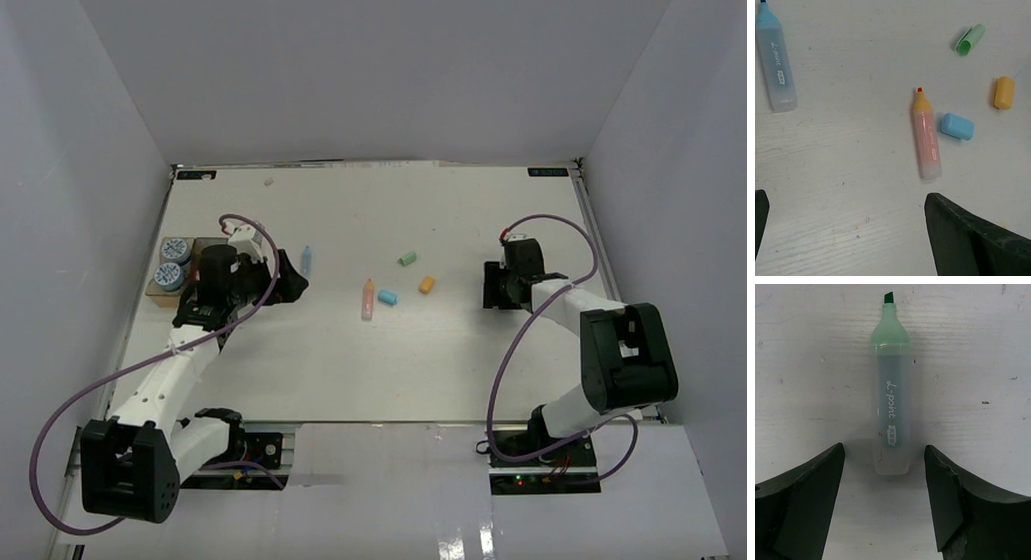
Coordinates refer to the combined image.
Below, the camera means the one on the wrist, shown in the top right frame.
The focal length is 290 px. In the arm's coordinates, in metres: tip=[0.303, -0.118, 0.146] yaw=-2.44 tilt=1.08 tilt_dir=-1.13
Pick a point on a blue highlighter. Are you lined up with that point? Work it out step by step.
Blue highlighter: pixel (775, 60)
Spot straight below the gripper: (790, 202)
Gap right in the image ~ -0.022 m
Gap up in the image ~ 0.124 m
Image right, in the arm's axes = (cos(yaw), sin(yaw)) = (cos(-2.44), sin(-2.44)) = (-0.764, -0.645)
Image up, in the arm's axes = (-sin(yaw), cos(yaw)) = (0.645, -0.764)
Move = gap right * image right + gap up * image up = -0.022 * (-0.764, -0.645) + 0.124 * (0.645, -0.764) = (0.097, -0.081) m
Target = tip + move = (0.303, -0.118) + (0.097, -0.081) = (0.400, -0.199) m
Distance to move = sqrt(0.097**2 + (-0.081)**2) = 0.126 m
Lined up (within 0.02 m)? 0.126 >= 0.02, so no
